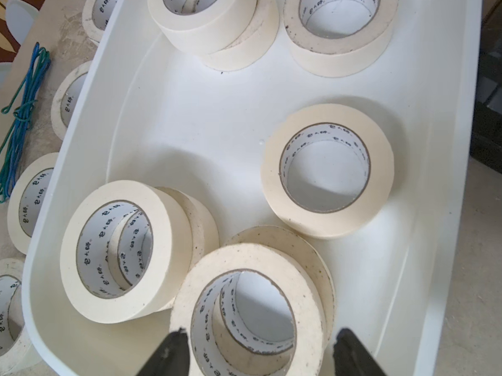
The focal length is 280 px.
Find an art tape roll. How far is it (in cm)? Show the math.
Location: (333, 53)
Opposite edges: (284, 4), (393, 25)
Apparent size = √((393 - 284)² + (25 - 4)²) = 111 px
Physical size ≈ 11.3 cm
Distance from the camera = focal length · physical size / apparent size = 280 · 11.3 / 111 = 28.5 cm
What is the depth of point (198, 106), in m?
0.351
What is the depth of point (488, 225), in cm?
24.6
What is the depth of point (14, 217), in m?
0.344
